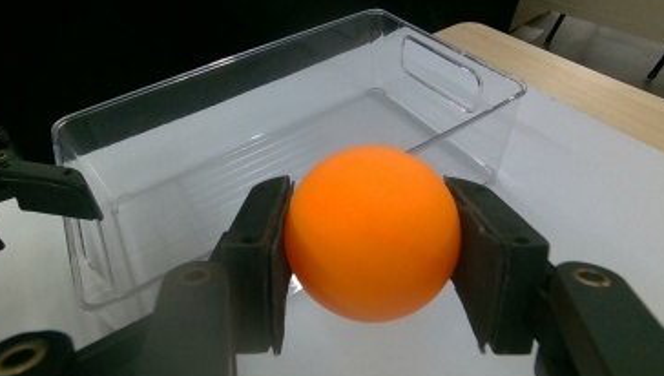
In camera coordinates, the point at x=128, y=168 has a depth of 11.5 in.
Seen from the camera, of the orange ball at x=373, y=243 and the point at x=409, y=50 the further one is the point at x=409, y=50.
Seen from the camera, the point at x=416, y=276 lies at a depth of 3.0 in.
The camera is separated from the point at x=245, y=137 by 13.2 in.
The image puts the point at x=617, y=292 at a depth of 2.4 in.
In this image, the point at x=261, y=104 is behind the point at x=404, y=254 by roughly 9.7 in.
